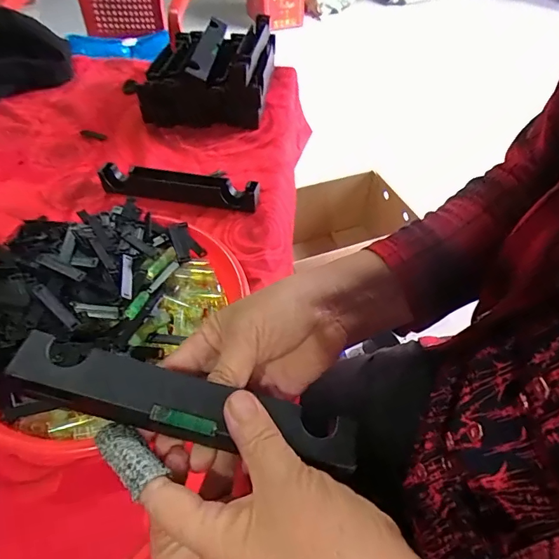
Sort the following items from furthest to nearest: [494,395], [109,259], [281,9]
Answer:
[281,9]
[109,259]
[494,395]

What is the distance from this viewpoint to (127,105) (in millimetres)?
652

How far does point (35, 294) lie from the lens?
0.363 metres

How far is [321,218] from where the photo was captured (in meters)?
1.213

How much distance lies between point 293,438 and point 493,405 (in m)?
0.135

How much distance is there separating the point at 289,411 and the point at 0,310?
257 mm

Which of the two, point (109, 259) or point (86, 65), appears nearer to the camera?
point (109, 259)

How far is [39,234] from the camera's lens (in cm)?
42.0

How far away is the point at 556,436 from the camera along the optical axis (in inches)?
8.48

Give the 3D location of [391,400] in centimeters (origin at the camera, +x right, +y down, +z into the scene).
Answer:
(10.7, 11.5, 42.5)

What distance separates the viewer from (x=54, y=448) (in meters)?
0.322

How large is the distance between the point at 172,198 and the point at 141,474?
1.220 ft

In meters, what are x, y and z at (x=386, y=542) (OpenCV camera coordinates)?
(0.046, 0.114, 0.193)

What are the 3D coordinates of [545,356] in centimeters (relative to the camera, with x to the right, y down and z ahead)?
(13.4, 3.9, 22.4)

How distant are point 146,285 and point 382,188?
913 mm

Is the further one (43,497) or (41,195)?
(41,195)

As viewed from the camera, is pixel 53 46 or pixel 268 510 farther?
pixel 53 46

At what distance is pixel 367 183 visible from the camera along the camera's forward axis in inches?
46.89

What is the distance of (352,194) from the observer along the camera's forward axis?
1.199 meters

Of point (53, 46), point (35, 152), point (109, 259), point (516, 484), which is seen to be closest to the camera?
point (516, 484)

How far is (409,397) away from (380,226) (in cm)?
93.4

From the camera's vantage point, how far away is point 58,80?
0.725 metres

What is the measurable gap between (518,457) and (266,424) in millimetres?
154
